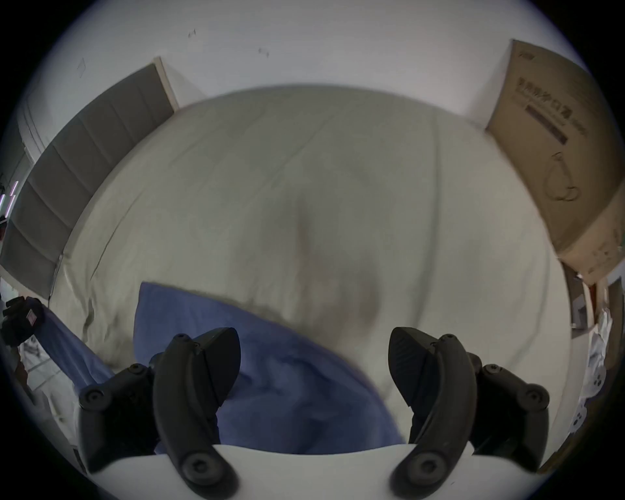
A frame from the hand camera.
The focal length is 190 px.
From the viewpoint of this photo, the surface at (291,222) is 19 cm away.
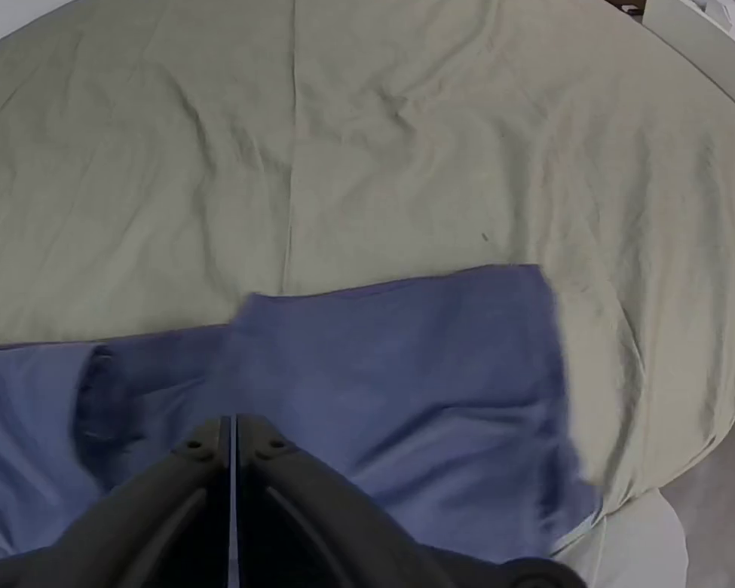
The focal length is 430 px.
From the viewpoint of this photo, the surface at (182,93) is 39 cm away.
